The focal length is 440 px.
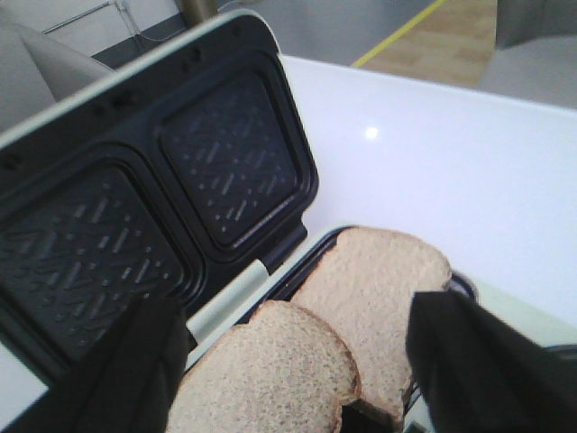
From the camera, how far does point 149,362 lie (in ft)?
0.293

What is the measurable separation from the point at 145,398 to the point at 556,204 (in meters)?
0.460

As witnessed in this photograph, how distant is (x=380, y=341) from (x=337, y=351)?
1.33 inches

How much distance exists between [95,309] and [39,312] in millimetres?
32

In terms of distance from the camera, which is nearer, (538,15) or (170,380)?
(170,380)

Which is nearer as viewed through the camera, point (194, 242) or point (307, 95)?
point (194, 242)

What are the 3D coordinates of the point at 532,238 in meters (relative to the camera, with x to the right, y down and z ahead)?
(0.227, 0.030, 0.412)

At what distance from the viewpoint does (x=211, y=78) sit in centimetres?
29.7

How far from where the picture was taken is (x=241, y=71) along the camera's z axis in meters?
0.314

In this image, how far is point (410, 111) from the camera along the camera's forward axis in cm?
60.7

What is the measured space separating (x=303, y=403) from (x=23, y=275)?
175mm

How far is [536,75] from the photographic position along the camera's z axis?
3.741ft

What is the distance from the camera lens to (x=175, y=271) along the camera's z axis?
0.316 m

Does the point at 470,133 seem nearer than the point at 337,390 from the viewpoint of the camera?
No

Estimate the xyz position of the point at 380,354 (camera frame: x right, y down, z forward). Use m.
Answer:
(0.060, 0.094, 0.280)

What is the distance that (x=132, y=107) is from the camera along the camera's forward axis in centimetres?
26.6

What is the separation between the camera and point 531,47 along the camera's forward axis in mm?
1239

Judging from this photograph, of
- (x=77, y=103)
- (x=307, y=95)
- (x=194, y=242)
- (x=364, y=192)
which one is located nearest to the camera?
(x=77, y=103)

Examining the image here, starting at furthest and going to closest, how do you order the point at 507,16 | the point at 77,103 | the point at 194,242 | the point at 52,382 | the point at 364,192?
the point at 507,16
the point at 364,192
the point at 194,242
the point at 52,382
the point at 77,103

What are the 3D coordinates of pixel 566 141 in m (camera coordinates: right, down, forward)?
(0.312, -0.072, 0.499)

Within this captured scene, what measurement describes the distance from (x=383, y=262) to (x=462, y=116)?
0.327 m

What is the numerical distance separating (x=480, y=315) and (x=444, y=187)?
0.428 meters

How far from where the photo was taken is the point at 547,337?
281 millimetres
